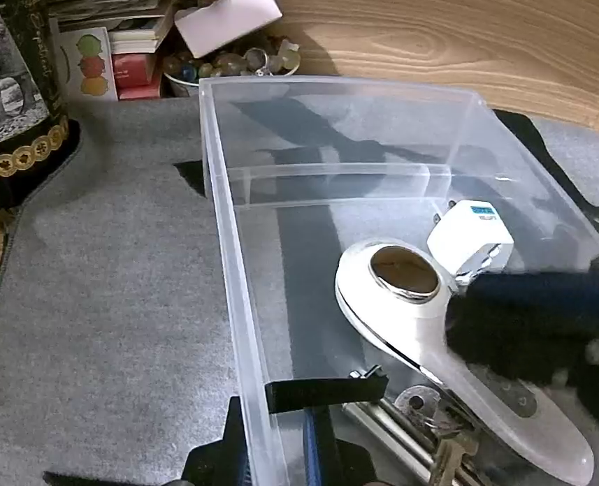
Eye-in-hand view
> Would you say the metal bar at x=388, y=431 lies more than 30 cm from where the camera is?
no
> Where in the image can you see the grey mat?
x=109, y=326
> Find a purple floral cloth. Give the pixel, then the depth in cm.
There isn't a purple floral cloth in this view.
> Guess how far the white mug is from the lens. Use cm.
I can't spot any white mug.
